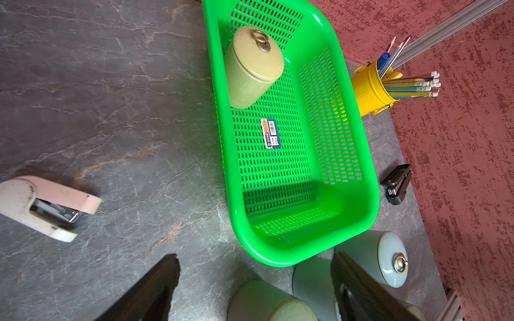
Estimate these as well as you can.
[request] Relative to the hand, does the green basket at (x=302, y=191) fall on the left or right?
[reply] Right, that's it.
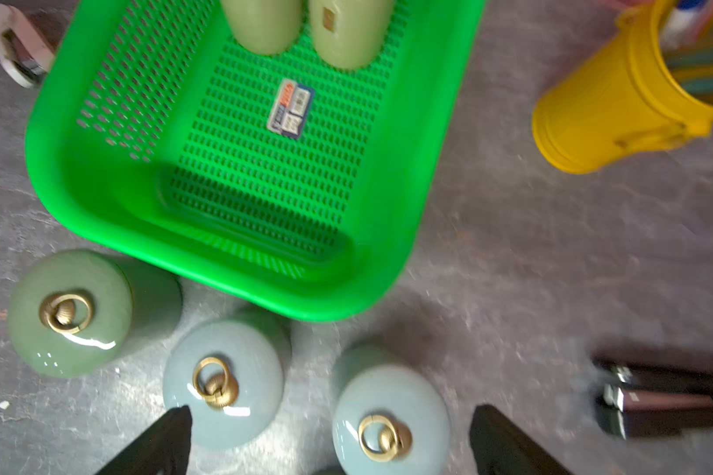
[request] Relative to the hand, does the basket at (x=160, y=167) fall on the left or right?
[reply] Left, that's it.
